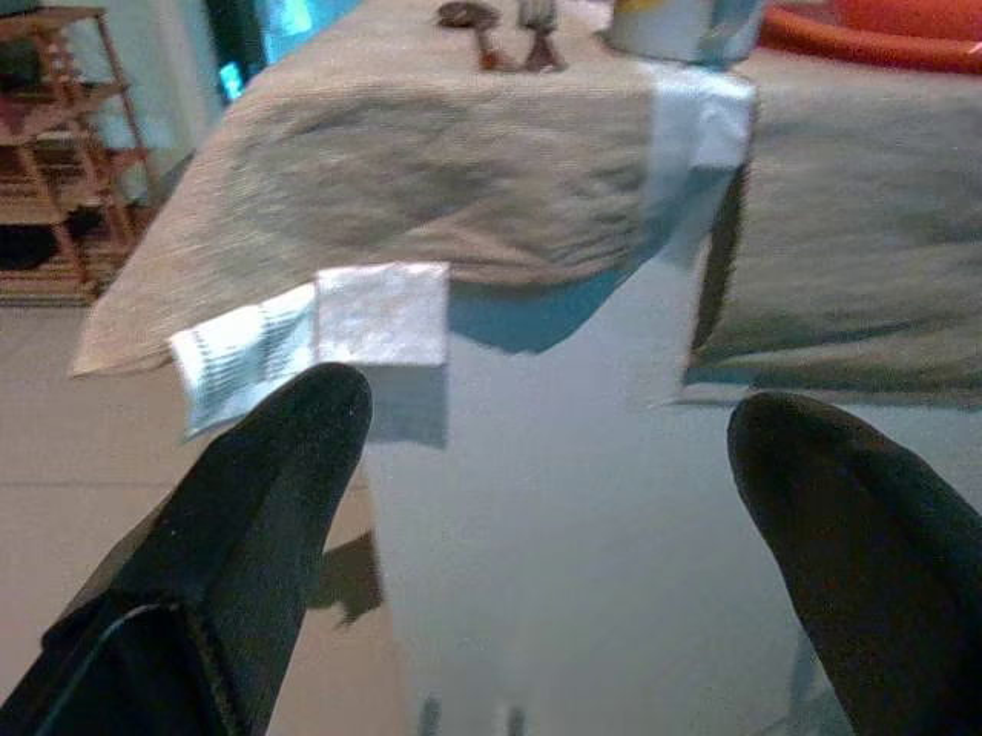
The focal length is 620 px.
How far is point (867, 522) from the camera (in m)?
0.07
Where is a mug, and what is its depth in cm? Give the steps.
Position in the image: (697, 31)
Edges: (606, 32), (757, 32)
Size in the image = 757 − 606 = 151 px
True size ≈ 7.7 cm
Distance from the camera = focal length × true size ÷ size in the image = 620 × 7.7 ÷ 151 = 31.6 cm
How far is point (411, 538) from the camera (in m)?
0.51
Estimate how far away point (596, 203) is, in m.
0.30
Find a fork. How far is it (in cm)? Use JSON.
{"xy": [543, 62], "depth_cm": 30.3}
